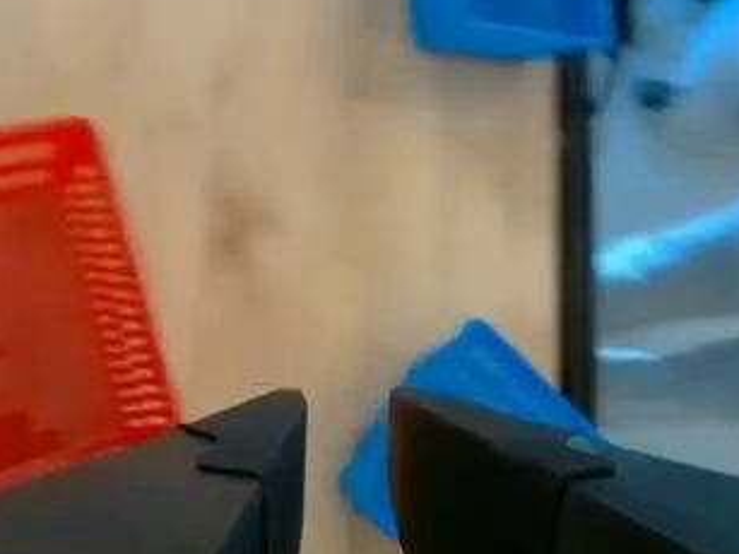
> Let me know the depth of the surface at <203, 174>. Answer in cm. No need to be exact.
Somewhere near 40 cm.
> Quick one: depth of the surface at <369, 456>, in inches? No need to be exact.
About 16 in.
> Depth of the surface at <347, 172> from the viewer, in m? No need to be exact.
It's roughly 0.45 m from the lens.
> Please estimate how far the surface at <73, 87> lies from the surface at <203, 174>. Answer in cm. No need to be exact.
Approximately 8 cm.
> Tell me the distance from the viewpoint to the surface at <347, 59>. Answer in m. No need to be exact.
Estimated at 0.47 m.
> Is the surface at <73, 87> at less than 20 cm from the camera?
No
